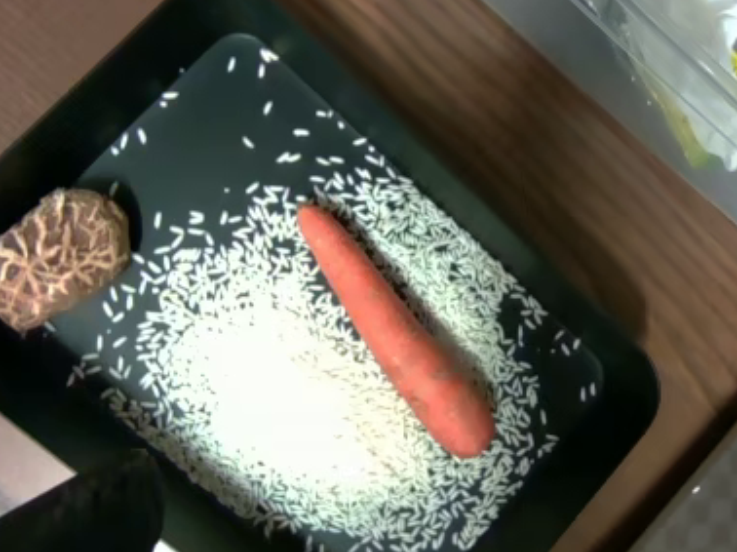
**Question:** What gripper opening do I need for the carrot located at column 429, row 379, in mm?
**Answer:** About 23mm, judging by the image.

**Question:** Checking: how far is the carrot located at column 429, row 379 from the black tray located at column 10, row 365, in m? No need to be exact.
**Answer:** Somewhere around 0.18m.

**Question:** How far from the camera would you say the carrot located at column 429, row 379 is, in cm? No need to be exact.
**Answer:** The depth is 28cm.

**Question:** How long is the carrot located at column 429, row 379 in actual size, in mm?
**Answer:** Maybe 136mm.

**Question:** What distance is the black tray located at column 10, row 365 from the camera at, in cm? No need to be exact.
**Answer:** The depth is 27cm.

